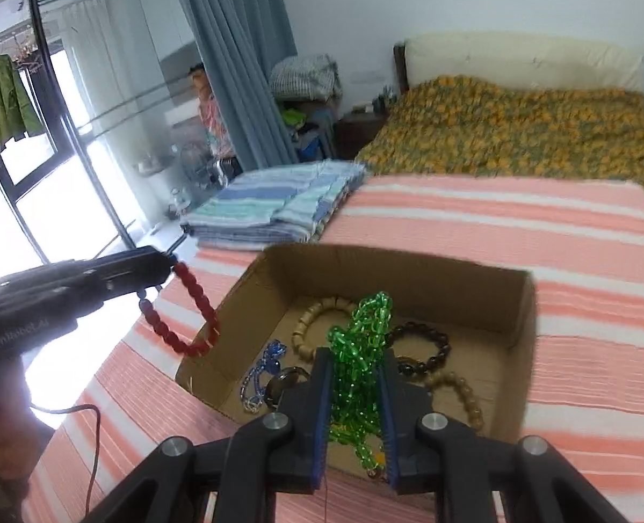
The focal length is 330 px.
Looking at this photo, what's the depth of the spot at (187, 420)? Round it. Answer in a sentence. The spot at (187, 420) appears at a camera distance of 1 ft.
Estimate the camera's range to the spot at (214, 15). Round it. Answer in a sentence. In camera coordinates, the spot at (214, 15) has a depth of 4 ft.
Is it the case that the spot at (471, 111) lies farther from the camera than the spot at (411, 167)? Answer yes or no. yes
